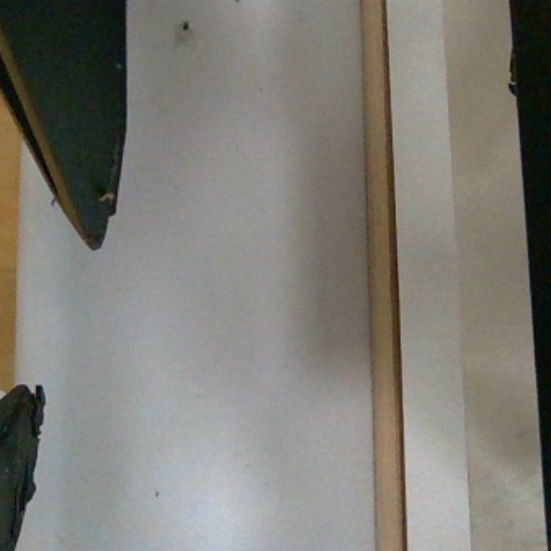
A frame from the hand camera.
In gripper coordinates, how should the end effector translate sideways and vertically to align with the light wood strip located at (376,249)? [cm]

right: 6.2 and down: 8.6

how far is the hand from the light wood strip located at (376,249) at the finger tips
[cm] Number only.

21.6

